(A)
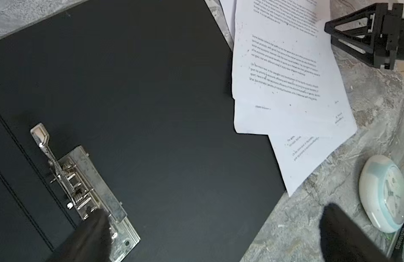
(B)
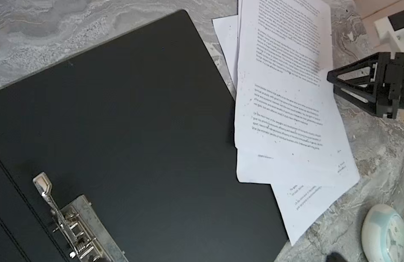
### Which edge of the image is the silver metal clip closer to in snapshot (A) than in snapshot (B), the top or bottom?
Top

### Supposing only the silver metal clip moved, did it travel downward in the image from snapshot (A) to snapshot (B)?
Yes

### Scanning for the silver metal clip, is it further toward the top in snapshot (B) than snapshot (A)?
No

